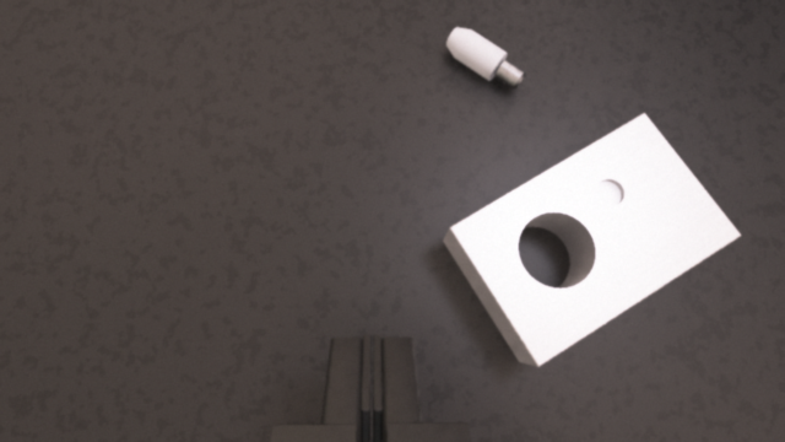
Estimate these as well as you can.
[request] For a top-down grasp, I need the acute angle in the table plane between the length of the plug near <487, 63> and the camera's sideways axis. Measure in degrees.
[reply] 38°
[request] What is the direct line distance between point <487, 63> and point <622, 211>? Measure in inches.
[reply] 3.7 inches
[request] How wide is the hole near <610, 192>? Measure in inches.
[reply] 0.5 inches
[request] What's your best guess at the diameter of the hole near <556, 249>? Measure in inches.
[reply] 1.3 inches
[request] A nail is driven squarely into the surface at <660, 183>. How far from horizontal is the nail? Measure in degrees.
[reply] 90°
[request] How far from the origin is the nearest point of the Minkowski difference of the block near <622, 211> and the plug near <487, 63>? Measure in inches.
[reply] 1.8 inches
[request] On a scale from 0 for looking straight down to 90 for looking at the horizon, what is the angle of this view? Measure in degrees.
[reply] 14°
